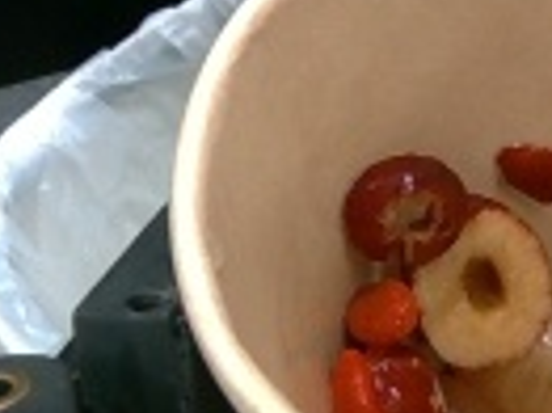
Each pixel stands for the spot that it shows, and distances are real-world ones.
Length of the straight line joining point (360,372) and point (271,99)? approx. 32 millimeters
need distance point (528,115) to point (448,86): approx. 17 millimeters
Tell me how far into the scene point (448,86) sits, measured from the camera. approx. 119 millimeters
